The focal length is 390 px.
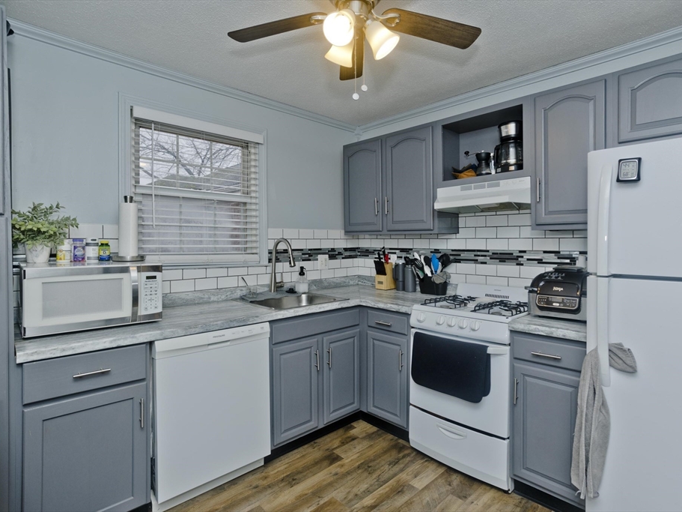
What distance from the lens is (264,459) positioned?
7.82 ft

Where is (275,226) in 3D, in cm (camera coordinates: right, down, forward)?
(-52, -24, 311)

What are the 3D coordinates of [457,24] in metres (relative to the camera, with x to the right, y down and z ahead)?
(0.46, -0.90, 1.50)

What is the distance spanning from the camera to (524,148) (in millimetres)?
2367

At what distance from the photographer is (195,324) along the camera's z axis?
202cm

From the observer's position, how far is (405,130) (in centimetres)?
298

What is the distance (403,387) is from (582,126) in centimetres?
191

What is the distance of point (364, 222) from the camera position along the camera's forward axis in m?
3.35

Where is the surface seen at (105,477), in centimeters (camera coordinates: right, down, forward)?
(-107, 100, 176)

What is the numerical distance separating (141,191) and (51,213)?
529 millimetres

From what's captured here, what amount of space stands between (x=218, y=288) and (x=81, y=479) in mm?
1329

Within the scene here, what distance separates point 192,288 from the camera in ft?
8.64

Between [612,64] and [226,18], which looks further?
[612,64]

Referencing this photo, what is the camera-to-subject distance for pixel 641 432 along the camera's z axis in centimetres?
158

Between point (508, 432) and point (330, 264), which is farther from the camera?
point (330, 264)

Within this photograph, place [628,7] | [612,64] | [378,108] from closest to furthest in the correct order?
[628,7] < [612,64] < [378,108]

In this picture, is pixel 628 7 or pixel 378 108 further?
pixel 378 108

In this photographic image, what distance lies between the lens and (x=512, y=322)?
207cm

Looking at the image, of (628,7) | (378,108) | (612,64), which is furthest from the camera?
(378,108)

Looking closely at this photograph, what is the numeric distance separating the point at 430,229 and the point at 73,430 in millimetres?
2378

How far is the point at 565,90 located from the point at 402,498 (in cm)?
244

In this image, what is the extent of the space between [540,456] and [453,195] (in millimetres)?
1636

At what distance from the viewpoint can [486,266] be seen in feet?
9.42
